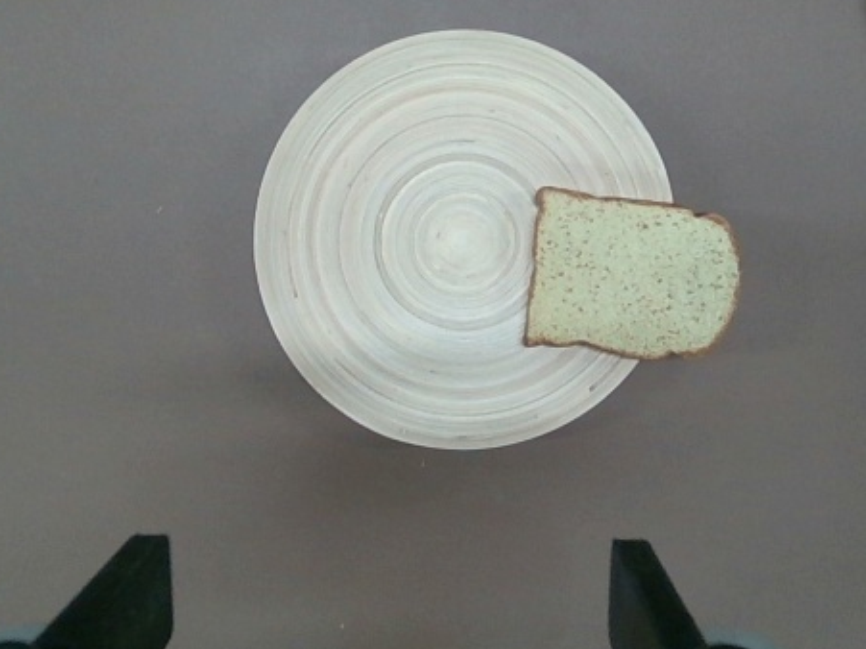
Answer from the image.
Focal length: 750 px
Would a 6.8 cm slot accommodate the bread at <634, 281> widthwise? (yes/no)
=> no
What depth would a depth sensor at the camera report for the plate at <408, 171>? I need it in cm. Round it.
=> 55 cm
Length of the straight line joining the bread at <634, 281> and the plate at <408, 171>? I need it in cm. Round it.
=> 18 cm
